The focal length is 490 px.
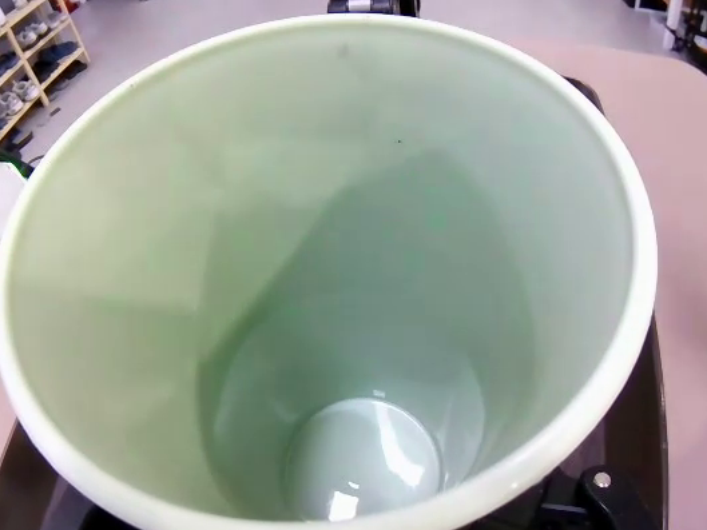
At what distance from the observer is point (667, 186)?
259mm

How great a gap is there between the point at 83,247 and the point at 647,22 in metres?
2.928

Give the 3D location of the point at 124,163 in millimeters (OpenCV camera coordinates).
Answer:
(-54, -24, 105)

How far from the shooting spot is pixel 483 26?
214.1 centimetres

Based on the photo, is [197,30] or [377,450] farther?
[197,30]

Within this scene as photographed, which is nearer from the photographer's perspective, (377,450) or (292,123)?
(292,123)

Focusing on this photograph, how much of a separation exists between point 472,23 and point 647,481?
2445 millimetres

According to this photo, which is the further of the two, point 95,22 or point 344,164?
point 95,22

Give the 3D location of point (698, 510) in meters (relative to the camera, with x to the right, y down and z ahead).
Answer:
(0.146, 0.103, 0.148)

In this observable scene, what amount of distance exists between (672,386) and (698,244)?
95 mm

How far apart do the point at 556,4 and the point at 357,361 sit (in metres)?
2.796

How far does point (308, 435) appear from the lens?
17.2cm

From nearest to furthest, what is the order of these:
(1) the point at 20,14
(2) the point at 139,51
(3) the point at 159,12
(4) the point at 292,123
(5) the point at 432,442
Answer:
(4) the point at 292,123, (5) the point at 432,442, (1) the point at 20,14, (2) the point at 139,51, (3) the point at 159,12

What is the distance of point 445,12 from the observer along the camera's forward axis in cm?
228.3

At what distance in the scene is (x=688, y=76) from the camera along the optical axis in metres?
0.335

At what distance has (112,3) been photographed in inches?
138.59

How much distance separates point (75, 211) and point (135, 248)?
0.75 inches

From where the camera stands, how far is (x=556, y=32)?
204.2 cm

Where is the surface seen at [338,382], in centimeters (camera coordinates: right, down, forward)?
(-0.5, 4.3, 17.3)

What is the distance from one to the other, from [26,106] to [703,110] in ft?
9.873

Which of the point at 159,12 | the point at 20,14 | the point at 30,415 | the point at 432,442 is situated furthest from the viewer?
the point at 159,12

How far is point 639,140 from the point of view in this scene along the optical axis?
0.287 metres

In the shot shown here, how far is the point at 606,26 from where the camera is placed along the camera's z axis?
206.7 cm
